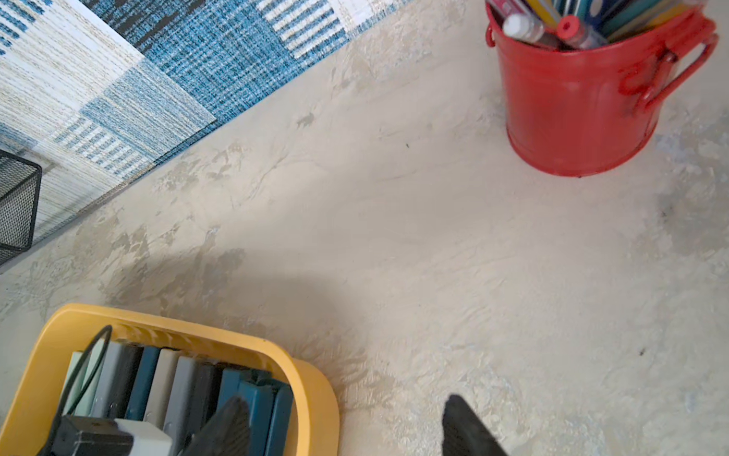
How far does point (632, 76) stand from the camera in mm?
173

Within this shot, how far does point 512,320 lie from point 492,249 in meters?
0.048

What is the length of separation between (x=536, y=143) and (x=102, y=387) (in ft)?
1.420

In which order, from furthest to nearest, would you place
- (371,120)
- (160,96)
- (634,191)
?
1. (160,96)
2. (371,120)
3. (634,191)

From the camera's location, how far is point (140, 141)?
0.487 m

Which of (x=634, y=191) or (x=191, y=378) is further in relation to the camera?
(x=191, y=378)

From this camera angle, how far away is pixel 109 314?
316mm

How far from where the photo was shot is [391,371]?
0.863 feet

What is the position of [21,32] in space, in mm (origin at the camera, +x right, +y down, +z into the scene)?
(-362, -192, 345)

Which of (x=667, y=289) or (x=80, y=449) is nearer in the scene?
(x=80, y=449)

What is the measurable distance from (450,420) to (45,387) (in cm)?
46.4

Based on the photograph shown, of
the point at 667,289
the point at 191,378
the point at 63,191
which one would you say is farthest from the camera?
the point at 63,191

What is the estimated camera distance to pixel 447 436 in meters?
0.095

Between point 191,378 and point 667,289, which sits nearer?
point 667,289

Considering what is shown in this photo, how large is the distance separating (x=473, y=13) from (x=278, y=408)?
36.3cm

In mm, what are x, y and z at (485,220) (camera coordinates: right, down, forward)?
(89, -5, 269)

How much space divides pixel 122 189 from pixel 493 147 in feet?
1.827

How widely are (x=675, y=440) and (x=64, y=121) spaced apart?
25.67 inches

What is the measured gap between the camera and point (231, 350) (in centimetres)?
29.8

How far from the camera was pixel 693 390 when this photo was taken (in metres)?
0.196

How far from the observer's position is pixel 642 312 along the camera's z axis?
0.215 m

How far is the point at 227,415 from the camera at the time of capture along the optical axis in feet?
0.274

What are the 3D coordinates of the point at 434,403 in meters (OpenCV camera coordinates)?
(0.047, 0.111, 0.244)
